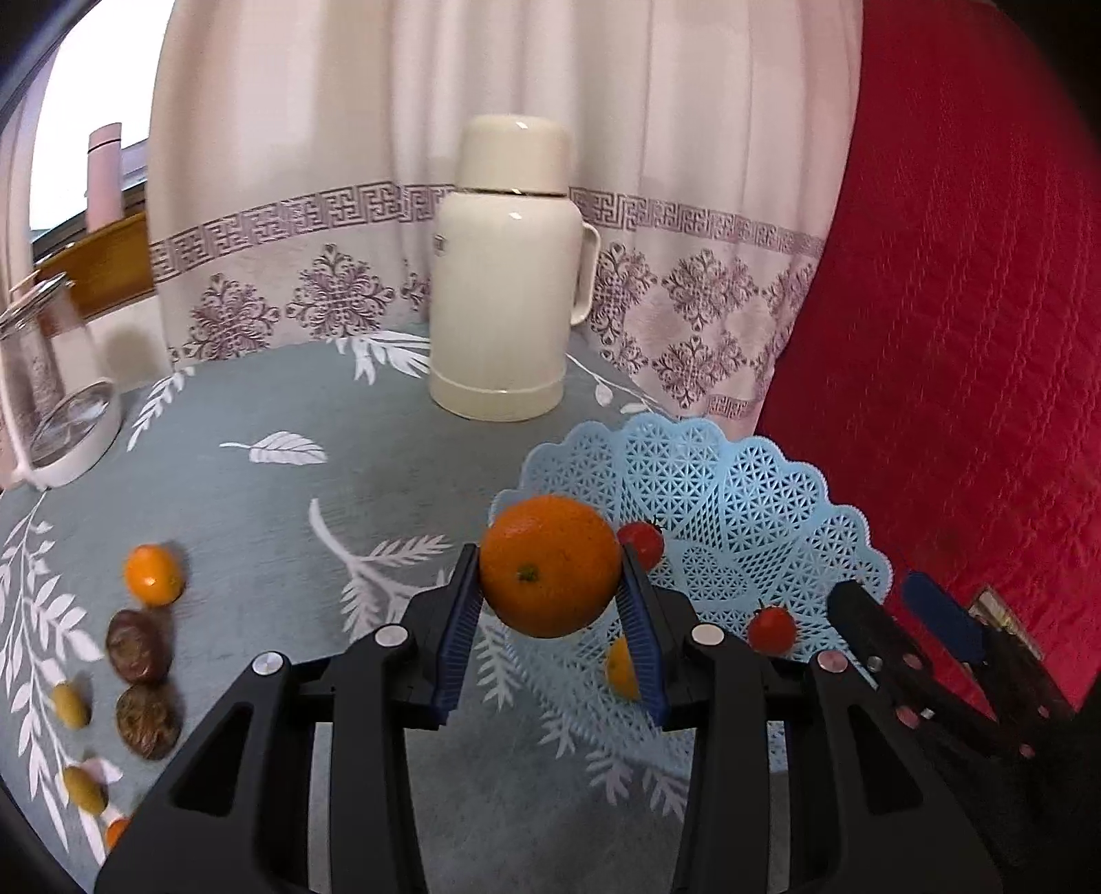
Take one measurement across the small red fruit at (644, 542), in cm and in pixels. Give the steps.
Real size ≈ 2.7 cm
Endpoints: (628, 523), (660, 559)
Size in pixels = √((660 − 628)² + (559 − 523)²) = 48 px
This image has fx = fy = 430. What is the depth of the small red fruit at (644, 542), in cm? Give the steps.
Depth = focal length × real size / size in pixels = 430 × 2.7 / 48 = 24.2 cm
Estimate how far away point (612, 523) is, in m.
0.25
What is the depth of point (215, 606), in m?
0.17
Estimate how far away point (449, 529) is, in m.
0.25
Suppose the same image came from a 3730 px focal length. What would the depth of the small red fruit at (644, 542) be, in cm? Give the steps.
Depth = focal length × real size / size in pixels = 3730 × 2.7 / 48 = 209.8 cm
